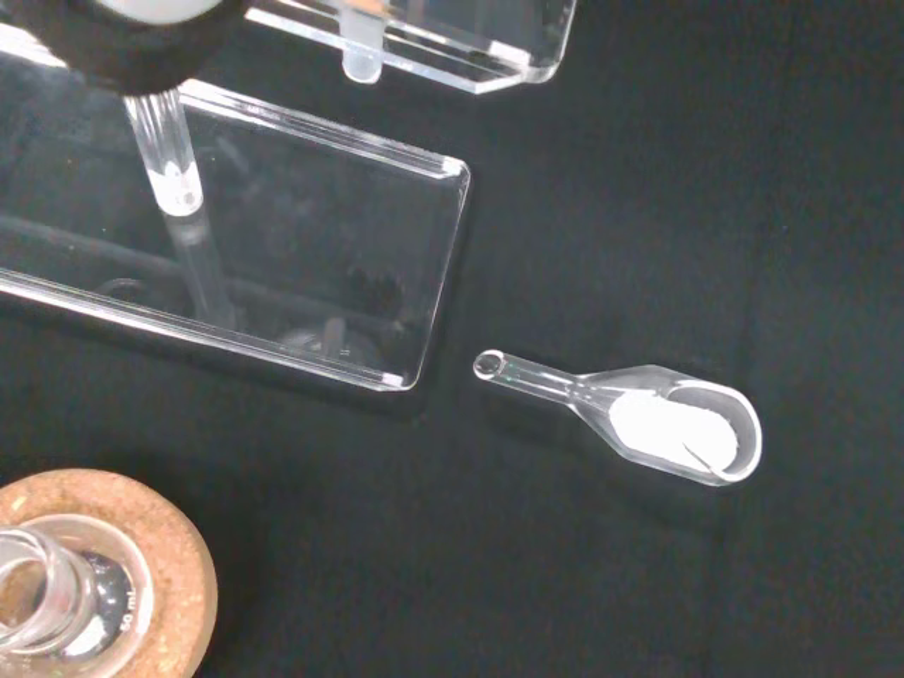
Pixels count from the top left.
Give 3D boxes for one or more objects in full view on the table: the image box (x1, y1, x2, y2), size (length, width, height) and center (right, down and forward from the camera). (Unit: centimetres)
glass weighing funnel: [473, 350, 761, 486]; [10.5, 3.2, 1.9]; [6.0, 2.4, 30.9] cm

